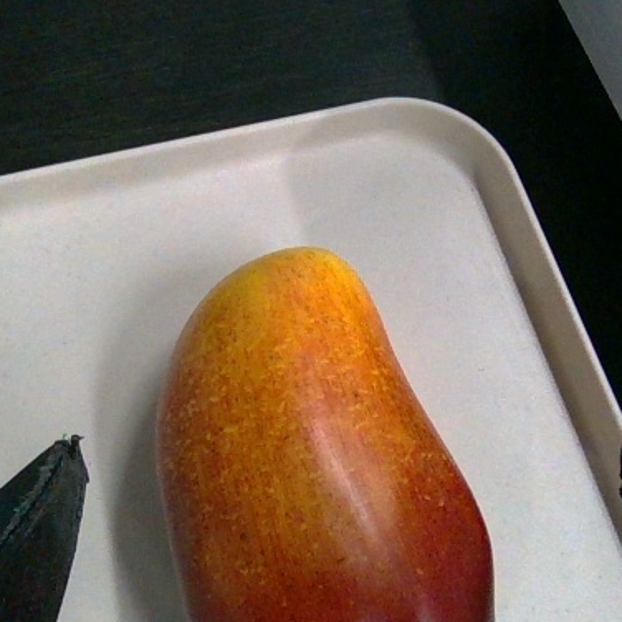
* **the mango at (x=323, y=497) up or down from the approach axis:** down
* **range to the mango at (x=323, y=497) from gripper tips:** 2.3 centimeters
